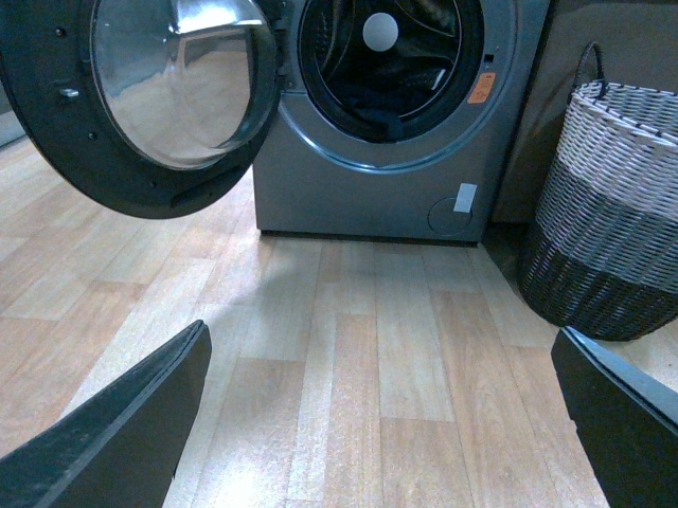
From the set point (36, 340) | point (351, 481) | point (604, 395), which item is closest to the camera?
point (604, 395)

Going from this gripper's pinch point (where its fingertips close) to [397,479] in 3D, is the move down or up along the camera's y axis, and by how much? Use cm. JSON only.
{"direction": "down", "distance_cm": 30.6}

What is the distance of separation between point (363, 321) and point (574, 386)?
823mm

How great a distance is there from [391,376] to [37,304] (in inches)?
29.55

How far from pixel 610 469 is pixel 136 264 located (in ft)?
3.543

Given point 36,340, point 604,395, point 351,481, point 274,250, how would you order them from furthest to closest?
point 274,250
point 36,340
point 351,481
point 604,395

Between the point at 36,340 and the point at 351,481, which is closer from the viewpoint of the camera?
the point at 351,481

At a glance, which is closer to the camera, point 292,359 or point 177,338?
point 177,338

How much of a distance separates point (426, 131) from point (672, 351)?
27.43 inches

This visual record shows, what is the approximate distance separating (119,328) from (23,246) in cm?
44.1

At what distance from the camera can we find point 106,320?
859 millimetres

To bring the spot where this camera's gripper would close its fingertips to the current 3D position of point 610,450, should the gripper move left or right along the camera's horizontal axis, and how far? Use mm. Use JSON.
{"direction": "right", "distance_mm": 44}

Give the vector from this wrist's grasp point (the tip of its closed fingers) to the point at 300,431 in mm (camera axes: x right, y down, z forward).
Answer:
(-72, 258, 578)

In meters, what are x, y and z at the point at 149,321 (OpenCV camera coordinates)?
(-0.387, 0.126, 0.863)

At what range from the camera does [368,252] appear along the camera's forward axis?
1.121 m

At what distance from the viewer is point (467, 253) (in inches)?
45.39

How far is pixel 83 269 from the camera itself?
98.9 cm

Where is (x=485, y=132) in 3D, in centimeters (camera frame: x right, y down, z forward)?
(32.6, -28.3, 93.5)

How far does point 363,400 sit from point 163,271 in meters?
0.573

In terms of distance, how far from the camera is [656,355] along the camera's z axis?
0.865 m

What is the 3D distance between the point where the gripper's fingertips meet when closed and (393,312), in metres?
0.847

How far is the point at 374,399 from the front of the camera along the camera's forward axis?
2.432ft

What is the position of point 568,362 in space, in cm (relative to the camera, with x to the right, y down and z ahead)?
(5.2, 2.3, 9.5)

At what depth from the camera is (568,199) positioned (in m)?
0.822

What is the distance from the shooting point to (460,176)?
0.999 metres

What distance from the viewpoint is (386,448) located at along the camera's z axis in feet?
2.177

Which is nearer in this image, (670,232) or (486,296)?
(670,232)
